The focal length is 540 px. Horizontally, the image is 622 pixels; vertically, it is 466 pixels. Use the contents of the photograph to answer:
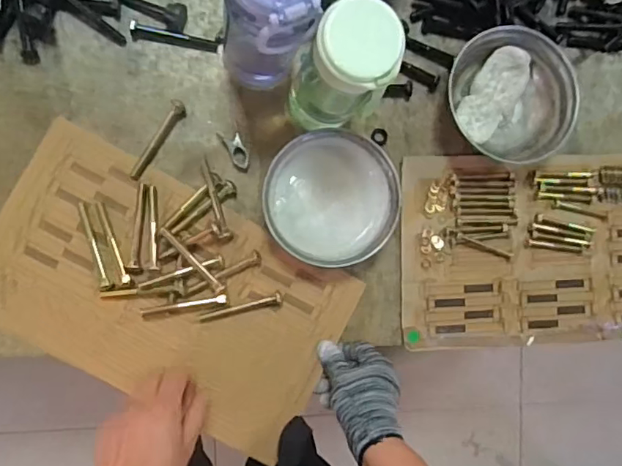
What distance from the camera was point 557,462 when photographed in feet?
4.953

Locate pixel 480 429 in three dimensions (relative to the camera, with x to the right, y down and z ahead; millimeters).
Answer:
(464, 544, 1469)

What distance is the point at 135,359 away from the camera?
1.902 ft

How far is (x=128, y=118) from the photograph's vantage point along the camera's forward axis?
59.4 cm

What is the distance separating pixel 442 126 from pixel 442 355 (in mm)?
949

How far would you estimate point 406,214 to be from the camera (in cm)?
63.1

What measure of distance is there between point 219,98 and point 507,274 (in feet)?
1.293

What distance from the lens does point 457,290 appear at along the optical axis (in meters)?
0.642

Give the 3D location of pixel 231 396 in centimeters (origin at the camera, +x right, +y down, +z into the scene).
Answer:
(-8.9, 18.3, 58.4)

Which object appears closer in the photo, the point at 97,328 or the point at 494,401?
the point at 97,328

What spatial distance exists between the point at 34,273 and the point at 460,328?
0.489 metres

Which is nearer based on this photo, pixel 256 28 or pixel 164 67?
pixel 256 28

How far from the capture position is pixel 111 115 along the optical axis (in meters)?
0.591

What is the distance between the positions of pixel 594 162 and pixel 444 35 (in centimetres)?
23.7

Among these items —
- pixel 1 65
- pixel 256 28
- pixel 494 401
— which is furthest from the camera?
pixel 494 401

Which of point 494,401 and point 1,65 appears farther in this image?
point 494,401

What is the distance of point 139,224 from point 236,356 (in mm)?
182

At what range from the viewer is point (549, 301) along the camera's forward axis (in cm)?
65.8

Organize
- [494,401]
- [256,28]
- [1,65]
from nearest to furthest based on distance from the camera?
[256,28], [1,65], [494,401]

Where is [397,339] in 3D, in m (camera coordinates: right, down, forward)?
(0.101, 0.126, 0.629)

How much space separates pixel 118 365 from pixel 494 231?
1.503 ft

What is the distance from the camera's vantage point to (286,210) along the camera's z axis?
1.939ft

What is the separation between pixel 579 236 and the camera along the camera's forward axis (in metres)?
0.659
